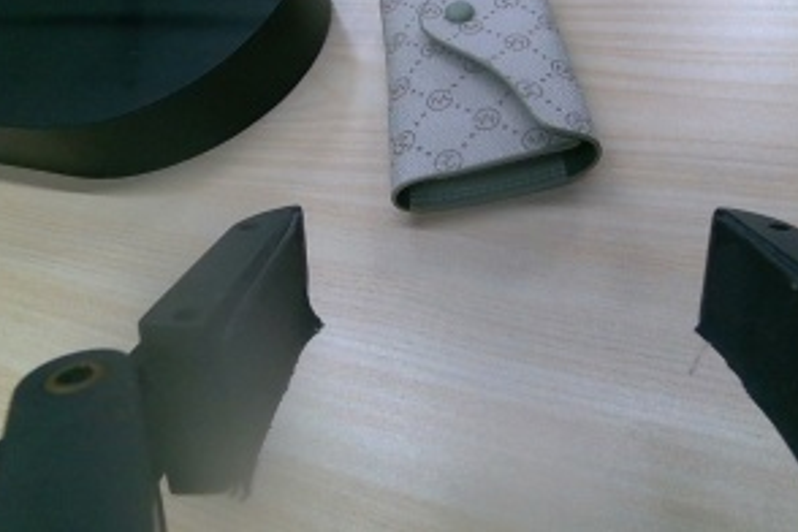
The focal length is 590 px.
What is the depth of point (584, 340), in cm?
15.8
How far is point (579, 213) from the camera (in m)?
0.181
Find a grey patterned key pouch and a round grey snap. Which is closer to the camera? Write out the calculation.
Grey patterned key pouch: pixel (489, 126), depth ≈ 18.0 cm
Round grey snap: pixel (460, 9), depth ≈ 20.4 cm
Compare the depths: 18.0 < 20.4
Closer: grey patterned key pouch
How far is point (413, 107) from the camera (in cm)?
19.1
